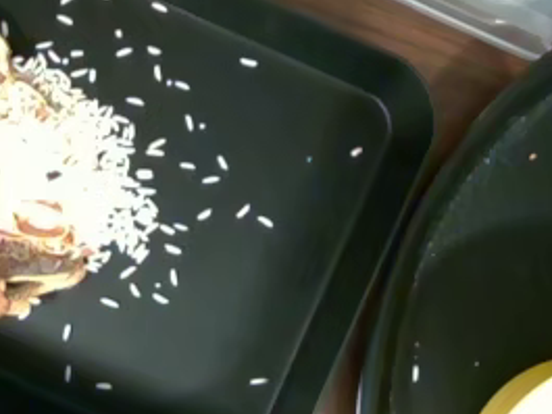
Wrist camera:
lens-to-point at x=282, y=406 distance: 28.5 centimetres
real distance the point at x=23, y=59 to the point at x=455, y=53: 18.3 centimetres
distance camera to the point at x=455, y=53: 28.5 centimetres
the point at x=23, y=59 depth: 28.3 centimetres
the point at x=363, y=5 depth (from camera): 28.4 centimetres
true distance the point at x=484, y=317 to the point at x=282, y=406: 9.2 centimetres
